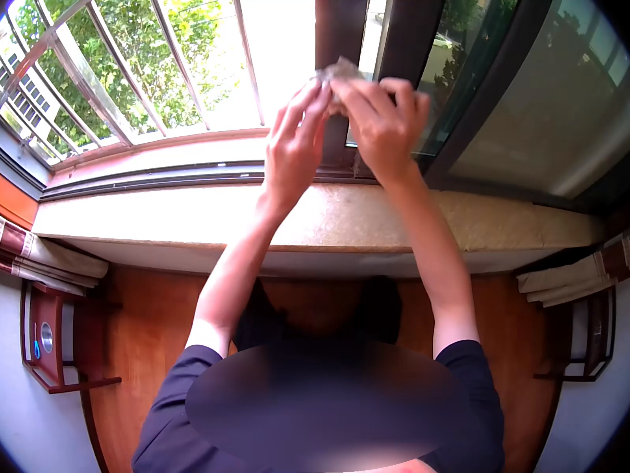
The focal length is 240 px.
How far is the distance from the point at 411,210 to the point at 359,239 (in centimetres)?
12.3

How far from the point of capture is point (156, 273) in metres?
0.95

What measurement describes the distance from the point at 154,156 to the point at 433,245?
656 millimetres

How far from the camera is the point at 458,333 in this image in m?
0.28

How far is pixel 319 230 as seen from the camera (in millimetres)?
426

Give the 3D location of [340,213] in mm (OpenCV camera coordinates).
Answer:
(47, -43, 439)

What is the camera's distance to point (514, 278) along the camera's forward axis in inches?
33.08

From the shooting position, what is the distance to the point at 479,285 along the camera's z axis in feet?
2.89

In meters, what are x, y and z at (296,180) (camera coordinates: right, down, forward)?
(-0.024, -0.074, 0.314)

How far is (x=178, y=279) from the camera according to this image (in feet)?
3.27

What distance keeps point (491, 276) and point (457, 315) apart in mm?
829

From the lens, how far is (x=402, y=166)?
0.29 m

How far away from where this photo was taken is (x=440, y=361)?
0.858ft

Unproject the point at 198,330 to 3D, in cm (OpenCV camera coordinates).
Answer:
(-17.9, 14.7, 32.4)

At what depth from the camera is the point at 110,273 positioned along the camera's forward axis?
859 millimetres
